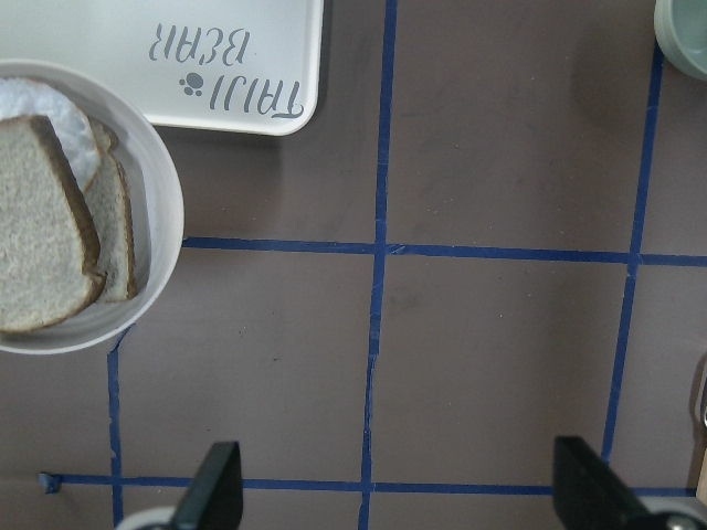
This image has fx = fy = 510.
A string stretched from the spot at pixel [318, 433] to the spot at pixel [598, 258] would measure three hundred eleven millimetres.
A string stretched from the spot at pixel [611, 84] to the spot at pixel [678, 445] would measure three hundred fifty-eight millimetres.
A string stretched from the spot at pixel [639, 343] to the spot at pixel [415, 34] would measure three hundred fifty-four millimetres.
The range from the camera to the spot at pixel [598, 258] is four hundred seventy-six millimetres.
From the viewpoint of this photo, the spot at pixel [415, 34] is four hundred thirty-eight millimetres away.
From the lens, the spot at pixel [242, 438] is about four hundred ninety-seven millimetres away.
